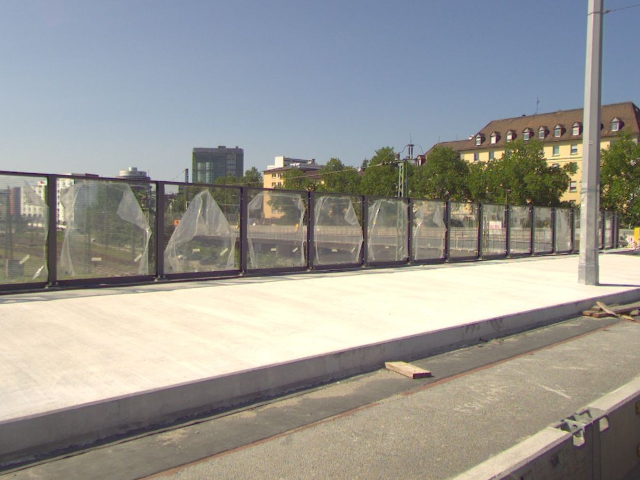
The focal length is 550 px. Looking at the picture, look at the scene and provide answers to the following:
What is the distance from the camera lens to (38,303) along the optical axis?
7.16 m

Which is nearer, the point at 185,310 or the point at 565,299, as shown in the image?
the point at 185,310

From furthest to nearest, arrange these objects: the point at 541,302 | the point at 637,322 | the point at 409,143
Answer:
the point at 409,143
the point at 541,302
the point at 637,322

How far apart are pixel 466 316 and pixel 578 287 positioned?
504cm

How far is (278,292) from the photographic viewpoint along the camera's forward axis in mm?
9147

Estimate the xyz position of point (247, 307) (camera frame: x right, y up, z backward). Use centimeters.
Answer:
(-104, -92, -766)

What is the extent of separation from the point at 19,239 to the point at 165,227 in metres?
2.62

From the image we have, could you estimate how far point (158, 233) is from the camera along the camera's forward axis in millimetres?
9988

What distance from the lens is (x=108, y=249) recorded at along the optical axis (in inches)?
372

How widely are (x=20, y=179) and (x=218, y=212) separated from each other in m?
3.83

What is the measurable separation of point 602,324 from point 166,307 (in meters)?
6.89

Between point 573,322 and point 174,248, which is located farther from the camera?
point 174,248

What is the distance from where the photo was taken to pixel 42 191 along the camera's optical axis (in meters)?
8.50

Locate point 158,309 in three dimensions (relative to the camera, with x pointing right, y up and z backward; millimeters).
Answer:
(-2200, -909, -7234)

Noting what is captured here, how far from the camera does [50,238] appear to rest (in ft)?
27.9

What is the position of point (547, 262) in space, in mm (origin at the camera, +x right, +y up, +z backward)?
(7005, -644, -17811)

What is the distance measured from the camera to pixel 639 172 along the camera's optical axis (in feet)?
270

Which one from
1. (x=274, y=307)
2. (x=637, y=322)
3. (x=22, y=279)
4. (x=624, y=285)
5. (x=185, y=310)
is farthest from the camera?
(x=624, y=285)

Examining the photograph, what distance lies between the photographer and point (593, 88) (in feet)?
41.4

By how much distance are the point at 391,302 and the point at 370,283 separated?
202 cm

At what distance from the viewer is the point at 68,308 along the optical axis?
7.03 m

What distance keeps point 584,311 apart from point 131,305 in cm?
789

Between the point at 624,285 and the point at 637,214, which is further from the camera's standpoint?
the point at 637,214
